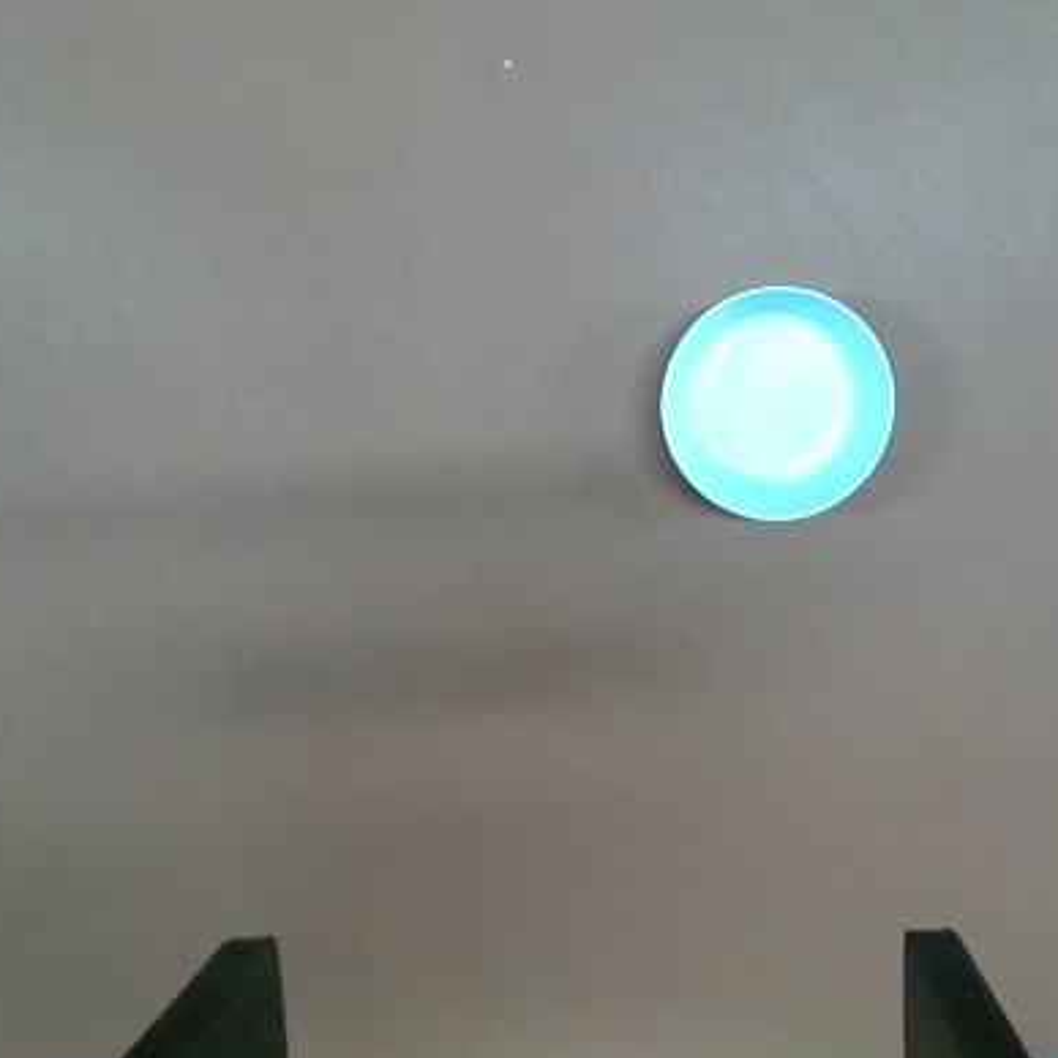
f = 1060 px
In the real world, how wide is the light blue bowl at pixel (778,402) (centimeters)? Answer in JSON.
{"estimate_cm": 12.4}
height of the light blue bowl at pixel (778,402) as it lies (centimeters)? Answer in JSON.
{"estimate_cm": 1.8}
